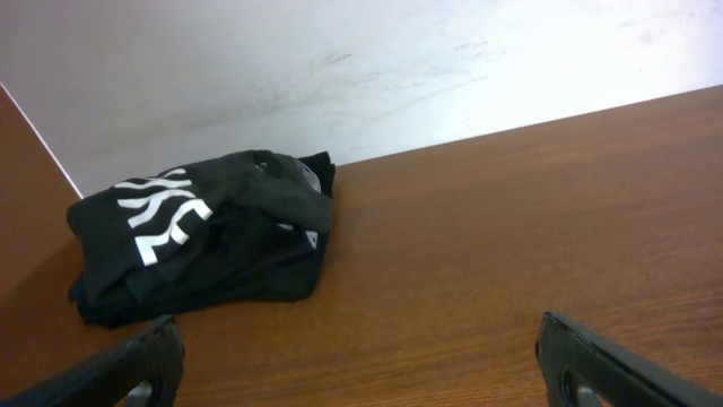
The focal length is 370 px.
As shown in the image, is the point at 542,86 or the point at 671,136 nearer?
the point at 671,136

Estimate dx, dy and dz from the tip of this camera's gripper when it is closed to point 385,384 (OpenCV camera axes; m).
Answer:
(0.018, 0.100, 0.175)

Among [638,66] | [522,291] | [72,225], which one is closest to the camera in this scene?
[522,291]

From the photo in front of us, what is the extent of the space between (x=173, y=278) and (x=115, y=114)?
15.81 inches

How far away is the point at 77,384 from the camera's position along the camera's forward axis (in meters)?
0.061

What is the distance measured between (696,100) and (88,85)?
0.950 meters

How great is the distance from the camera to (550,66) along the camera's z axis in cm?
56.2

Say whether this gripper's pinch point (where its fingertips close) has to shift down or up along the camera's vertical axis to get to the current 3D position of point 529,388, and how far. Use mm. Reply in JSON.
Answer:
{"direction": "down", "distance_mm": 90}

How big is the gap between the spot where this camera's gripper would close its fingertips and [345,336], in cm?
23.8

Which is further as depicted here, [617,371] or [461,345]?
[461,345]

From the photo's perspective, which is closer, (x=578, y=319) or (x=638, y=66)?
(x=578, y=319)

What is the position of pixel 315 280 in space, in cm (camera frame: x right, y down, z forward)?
(-4.9, 8.0, 38.5)

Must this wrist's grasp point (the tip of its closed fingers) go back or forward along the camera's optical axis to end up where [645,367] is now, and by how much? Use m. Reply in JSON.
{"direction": "back", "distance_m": 0.031}

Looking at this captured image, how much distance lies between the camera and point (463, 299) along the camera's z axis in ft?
1.062

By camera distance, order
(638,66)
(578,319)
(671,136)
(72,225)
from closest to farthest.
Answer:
1. (578,319)
2. (72,225)
3. (671,136)
4. (638,66)

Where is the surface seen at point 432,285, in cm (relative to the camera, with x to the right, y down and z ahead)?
(6.6, 7.7, 34.8)

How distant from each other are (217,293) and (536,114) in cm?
54.4

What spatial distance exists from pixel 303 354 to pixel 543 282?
218mm

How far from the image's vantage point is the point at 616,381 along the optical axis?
0.220 ft

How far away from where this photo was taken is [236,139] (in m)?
0.625

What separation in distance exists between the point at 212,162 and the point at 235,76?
0.163m

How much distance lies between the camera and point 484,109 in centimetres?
59.6

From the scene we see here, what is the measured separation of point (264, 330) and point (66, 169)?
0.576 meters

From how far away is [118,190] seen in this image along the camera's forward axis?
0.421 m

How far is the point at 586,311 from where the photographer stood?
284 mm

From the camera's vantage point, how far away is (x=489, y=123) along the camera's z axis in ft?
1.996

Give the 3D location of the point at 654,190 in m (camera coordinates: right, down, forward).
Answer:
(0.315, -0.015, 0.391)
